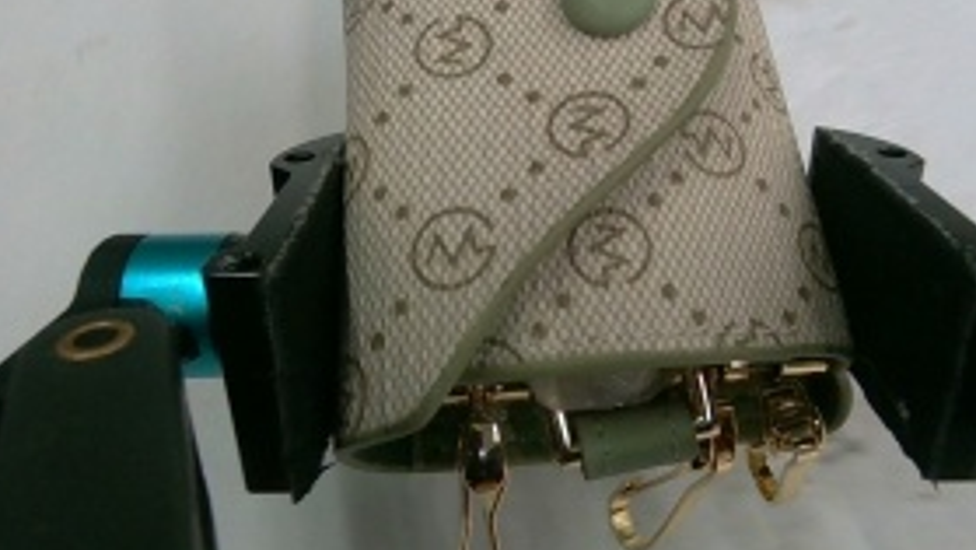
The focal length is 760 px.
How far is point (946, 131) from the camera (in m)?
0.154
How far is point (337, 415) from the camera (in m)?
0.086
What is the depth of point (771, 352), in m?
0.081
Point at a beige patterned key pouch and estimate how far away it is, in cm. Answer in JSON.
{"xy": [585, 253], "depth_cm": 8.1}
